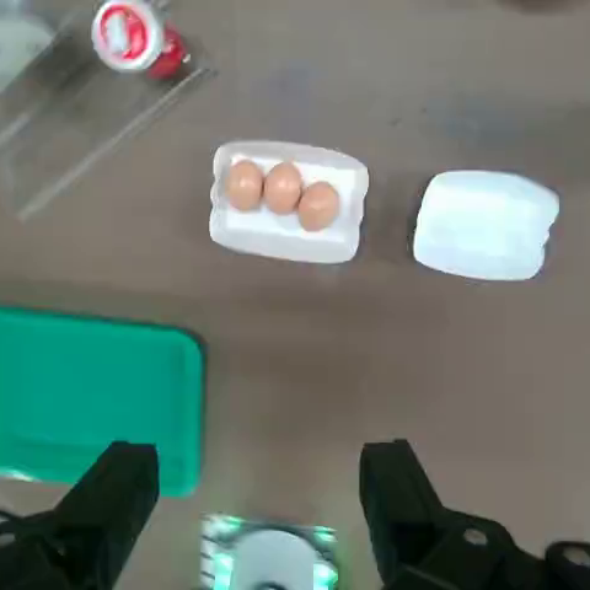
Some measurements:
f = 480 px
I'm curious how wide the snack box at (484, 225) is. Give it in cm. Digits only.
15.7
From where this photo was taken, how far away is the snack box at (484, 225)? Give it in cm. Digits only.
54.8
